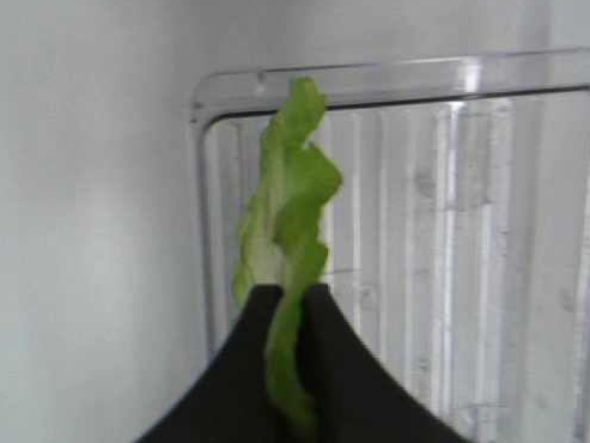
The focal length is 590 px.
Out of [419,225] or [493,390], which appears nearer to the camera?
[419,225]

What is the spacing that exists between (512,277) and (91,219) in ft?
0.569

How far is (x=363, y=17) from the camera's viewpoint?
0.215 m

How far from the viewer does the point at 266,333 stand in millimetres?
97

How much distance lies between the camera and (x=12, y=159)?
204mm

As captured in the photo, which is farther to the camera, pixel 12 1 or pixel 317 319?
pixel 12 1

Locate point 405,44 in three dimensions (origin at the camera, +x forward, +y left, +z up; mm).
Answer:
(221, -42, 67)

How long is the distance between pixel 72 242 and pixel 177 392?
0.073 meters

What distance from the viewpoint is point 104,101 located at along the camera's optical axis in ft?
0.671

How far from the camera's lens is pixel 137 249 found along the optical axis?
0.728 ft

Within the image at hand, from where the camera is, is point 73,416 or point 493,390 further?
point 493,390

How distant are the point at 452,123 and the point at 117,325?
15.2cm

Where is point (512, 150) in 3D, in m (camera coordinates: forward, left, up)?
(0.241, -0.088, 0.029)

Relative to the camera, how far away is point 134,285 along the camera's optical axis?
0.740 feet

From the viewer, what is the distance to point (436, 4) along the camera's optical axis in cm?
21.9

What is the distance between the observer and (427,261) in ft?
0.816

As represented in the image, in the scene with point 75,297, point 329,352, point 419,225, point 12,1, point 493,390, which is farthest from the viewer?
point 493,390

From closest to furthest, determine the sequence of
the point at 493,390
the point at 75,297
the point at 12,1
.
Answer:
the point at 12,1 < the point at 75,297 < the point at 493,390

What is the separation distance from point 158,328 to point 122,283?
0.023m

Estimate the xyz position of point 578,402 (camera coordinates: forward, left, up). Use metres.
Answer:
(0.286, -0.131, -0.083)

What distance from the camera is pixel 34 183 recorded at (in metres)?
0.207

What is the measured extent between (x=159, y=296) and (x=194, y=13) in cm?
10.6

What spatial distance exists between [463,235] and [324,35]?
0.331 feet
